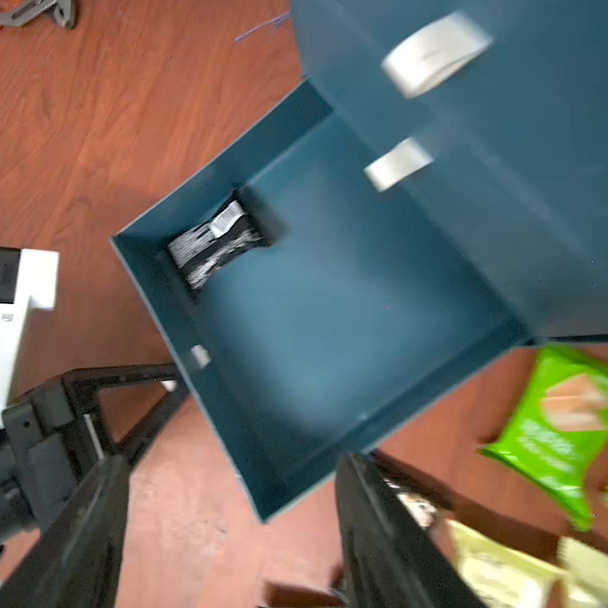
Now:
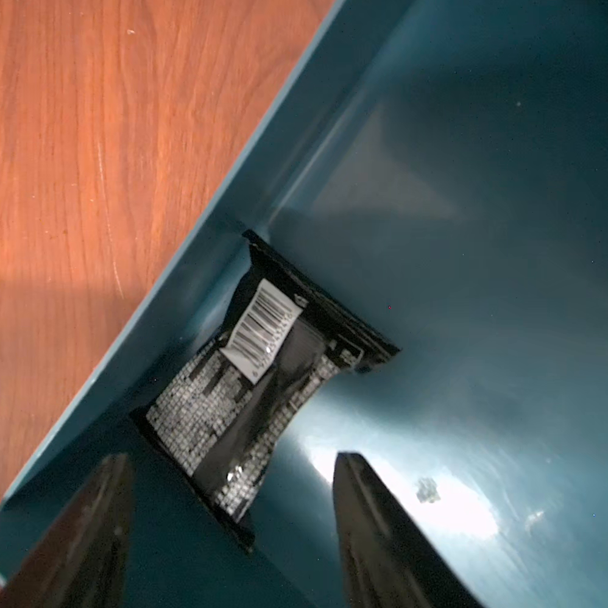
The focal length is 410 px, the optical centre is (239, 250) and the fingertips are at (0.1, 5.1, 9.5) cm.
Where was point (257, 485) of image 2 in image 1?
[207, 274]
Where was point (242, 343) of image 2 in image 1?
[217, 222]
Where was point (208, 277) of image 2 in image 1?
[212, 199]
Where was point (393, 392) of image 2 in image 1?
[272, 261]
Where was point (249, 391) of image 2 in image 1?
[215, 240]
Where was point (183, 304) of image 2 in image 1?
[198, 206]
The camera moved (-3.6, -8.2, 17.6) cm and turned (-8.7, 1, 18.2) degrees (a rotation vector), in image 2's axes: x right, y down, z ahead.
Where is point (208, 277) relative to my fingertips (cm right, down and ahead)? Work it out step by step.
Match in image 1: (212, 199)
Lens distortion: small, but non-square pixels can throw off triangulation
Estimated depth: about 13.2 cm
Right of the camera = (x - centre x) * depth / focal length = (208 - 239) * 13.2 / 410 = -1.0 cm
Down from the camera = (y - centre y) * depth / focal length = (277 - 250) * 13.2 / 410 = 0.9 cm
Offset = (right, down, depth) - fingertips = (-1.0, 0.9, 13.2) - (0.1, 5.1, 9.5) = (-1.1, -4.2, 3.7) cm
Would the fingertips close on that exact spot? no
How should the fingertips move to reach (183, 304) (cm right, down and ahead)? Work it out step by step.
Match in image 1: (198, 206)
Lens distortion: small
Without the rotation = (198, 206) rotated by (8.7, -1, -18.2) degrees = (168, 159)
Shift in y = 159 - 304 = -145 px
Pixels from centre = 159 - 250 = -91 px
Depth = (focal length * move down - pixels from centre * move ahead) / shift = (410 * (-8.2) - (-91) * 17.6) / (-145) = (-3362 - (-1601.6)) / (-145) = -1760.4 / (-145) = 12.1 cm
Right of the camera = (x - centre x) * depth / focal length = (183 - 239) * 12.1 / 410 = -1.7 cm
Down from the camera = (y - centre y) * depth / focal length = (304 - 250) * 12.1 / 410 = 1.6 cm
Offset = (right, down, depth) - fingertips = (-1.7, 1.6, 12.1) - (0.1, 5.1, 9.5) = (-1.8, -3.5, 2.6) cm
Would the fingertips close on that exact spot? no
